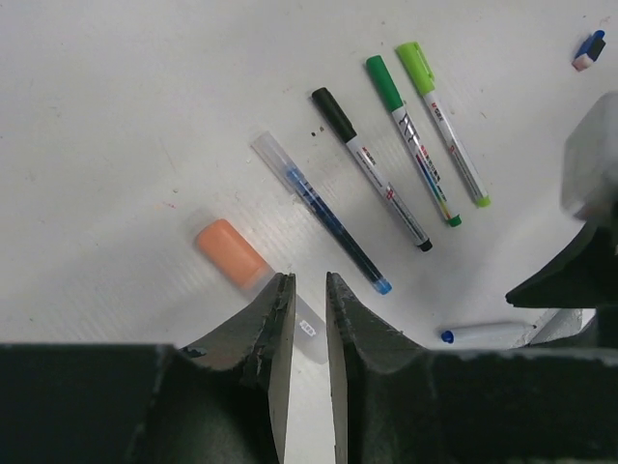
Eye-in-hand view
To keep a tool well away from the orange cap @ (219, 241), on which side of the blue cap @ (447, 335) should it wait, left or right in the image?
right

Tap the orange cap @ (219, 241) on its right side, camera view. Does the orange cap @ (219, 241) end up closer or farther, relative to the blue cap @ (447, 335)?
farther

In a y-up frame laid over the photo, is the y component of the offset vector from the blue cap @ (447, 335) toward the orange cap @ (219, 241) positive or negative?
positive

